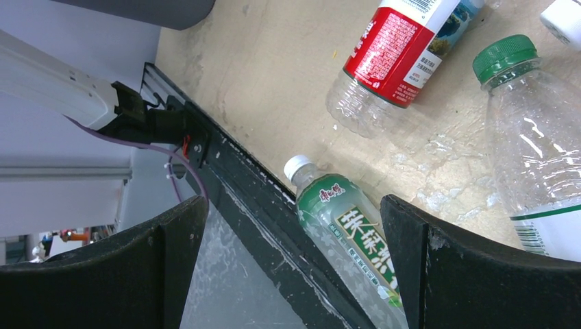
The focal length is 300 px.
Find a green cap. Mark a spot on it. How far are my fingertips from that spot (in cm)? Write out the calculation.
Where the fingertips would meet: pixel (293, 200), depth ≈ 15.0 cm
Green cap: pixel (511, 51), depth ≈ 16.8 cm
Ahead = object depth - fingertip depth = 16.8 - 15.0 = 1.8 cm
Right of the fingertips ≈ 12.6 cm
Down from the fingertips ≈ -8.3 cm
Straight-line distance = √(ahead² + right² + down²) = √(1.8² + 12.6² + (-8.3)²) = 15.2 cm
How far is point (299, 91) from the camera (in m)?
0.357
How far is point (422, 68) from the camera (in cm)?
20.9
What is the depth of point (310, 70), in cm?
34.3
